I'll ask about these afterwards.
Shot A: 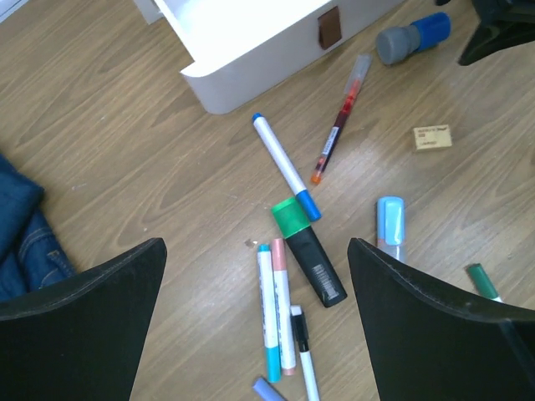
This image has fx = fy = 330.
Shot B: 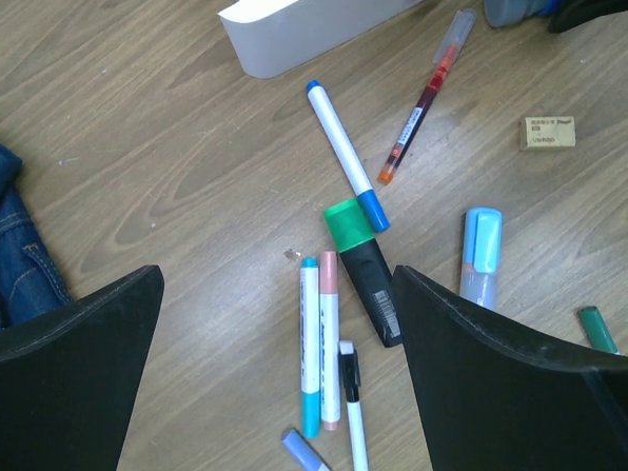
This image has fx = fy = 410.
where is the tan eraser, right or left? Right.
